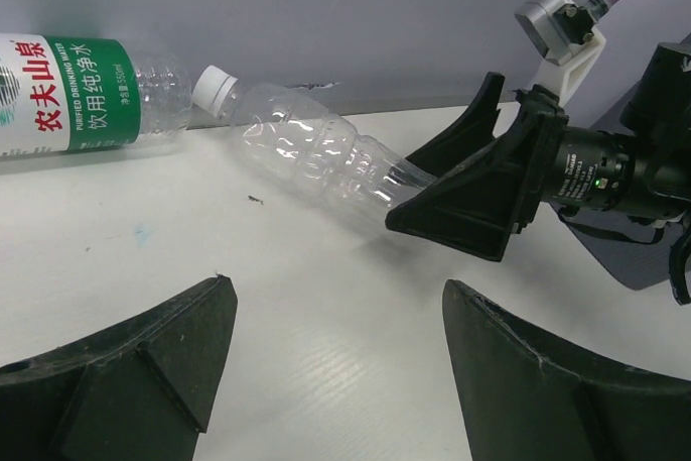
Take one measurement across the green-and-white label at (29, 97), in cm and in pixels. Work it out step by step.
True size: about 6.0 cm
Opposite edges: (29, 35), (29, 153)
Apparent size = 153 - 35 = 118 px
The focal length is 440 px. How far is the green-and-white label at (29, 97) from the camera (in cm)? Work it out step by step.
Distance from the camera = focal length * true size / apparent size = 440 * 6.0 / 118 = 22.4 cm
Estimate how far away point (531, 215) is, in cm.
29.6
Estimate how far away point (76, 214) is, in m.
0.252
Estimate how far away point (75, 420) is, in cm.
6.5
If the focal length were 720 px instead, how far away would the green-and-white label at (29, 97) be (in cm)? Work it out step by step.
Distance from the camera = focal length * true size / apparent size = 720 * 6.0 / 118 = 36.6 cm
